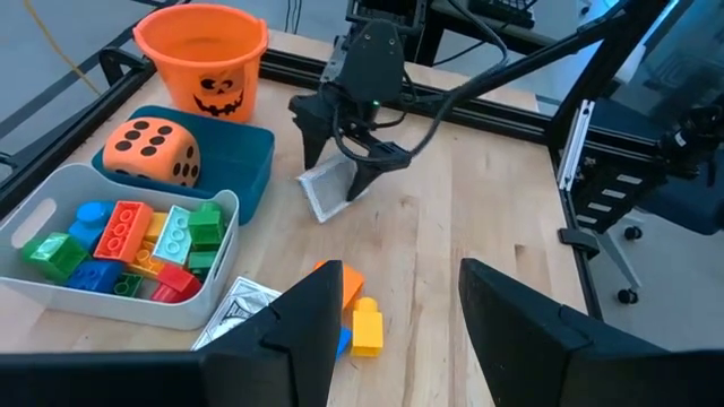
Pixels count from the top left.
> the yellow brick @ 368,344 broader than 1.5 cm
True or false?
True.
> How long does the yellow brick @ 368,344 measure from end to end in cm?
That's around 6.0 cm.
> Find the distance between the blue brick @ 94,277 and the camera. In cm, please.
Estimated at 34.8 cm.
